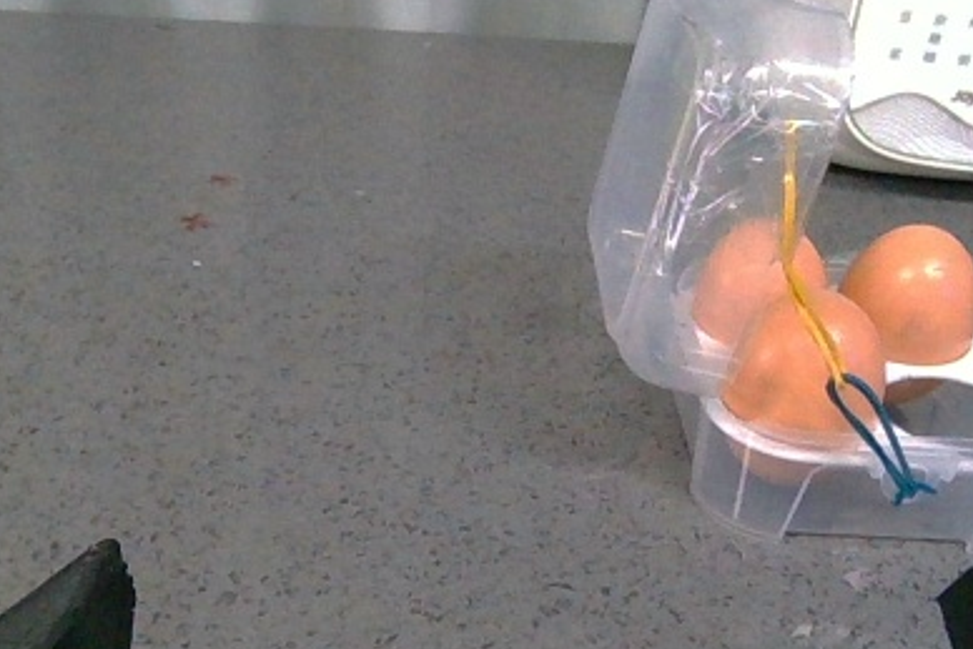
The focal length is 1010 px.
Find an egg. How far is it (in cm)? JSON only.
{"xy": [916, 279], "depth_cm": 28.9}
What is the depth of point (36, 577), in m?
0.248
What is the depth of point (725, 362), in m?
0.266
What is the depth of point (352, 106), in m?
0.587
